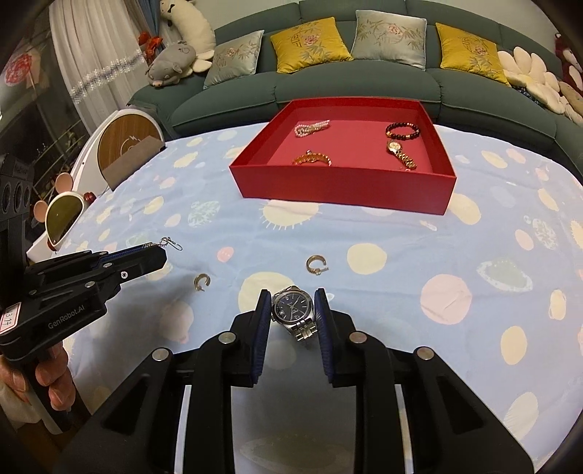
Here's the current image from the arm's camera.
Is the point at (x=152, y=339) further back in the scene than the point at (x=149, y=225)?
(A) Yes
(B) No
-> B
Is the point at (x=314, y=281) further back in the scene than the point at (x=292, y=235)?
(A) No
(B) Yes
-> A
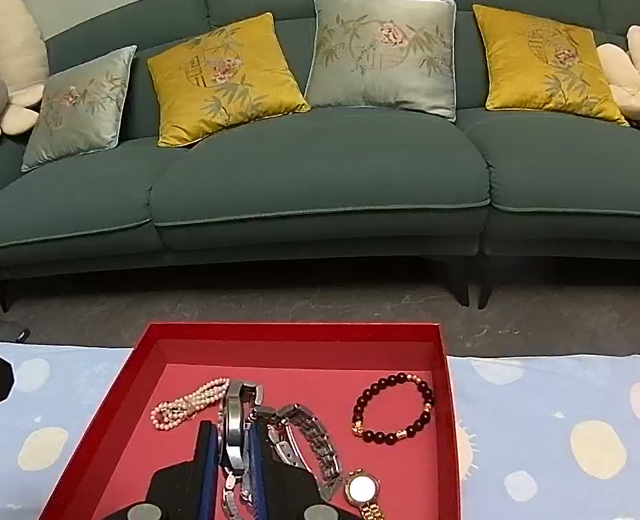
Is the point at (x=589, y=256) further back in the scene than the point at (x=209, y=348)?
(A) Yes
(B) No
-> A
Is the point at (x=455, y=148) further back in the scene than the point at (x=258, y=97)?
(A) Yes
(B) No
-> B
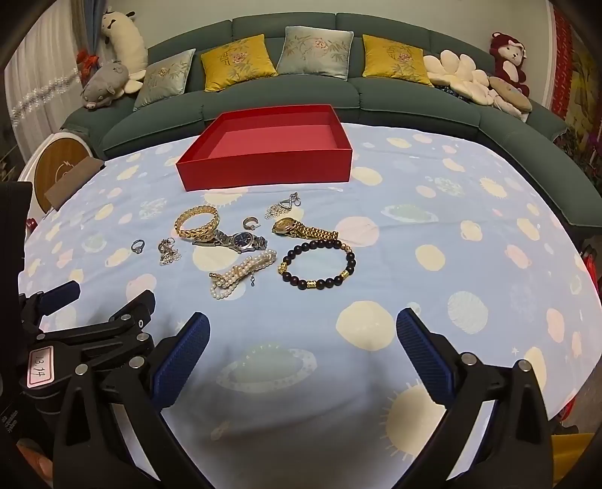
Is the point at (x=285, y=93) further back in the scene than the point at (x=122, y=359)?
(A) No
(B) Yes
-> B
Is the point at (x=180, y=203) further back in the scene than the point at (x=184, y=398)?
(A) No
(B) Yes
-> B
